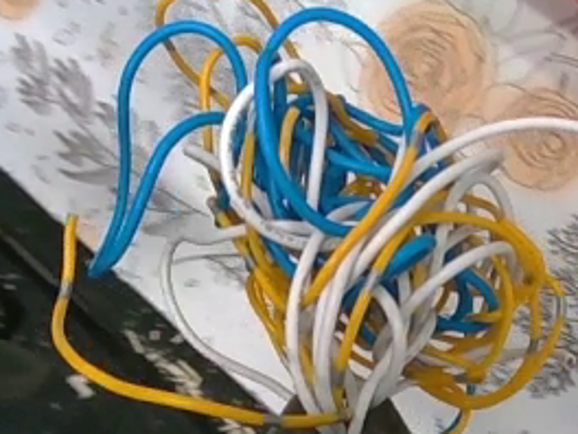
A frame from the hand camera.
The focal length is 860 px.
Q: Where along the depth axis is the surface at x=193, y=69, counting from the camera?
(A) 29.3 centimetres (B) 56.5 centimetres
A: A
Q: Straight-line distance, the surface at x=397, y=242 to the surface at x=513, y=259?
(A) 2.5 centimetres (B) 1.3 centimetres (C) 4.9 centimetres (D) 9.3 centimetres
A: A
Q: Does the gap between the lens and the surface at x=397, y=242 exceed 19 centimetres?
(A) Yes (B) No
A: B
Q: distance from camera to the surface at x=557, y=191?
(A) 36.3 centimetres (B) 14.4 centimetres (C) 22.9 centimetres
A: C
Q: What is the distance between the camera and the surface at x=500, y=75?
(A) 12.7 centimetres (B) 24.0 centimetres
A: B
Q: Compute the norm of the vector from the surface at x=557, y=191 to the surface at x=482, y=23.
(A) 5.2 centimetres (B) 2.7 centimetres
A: A
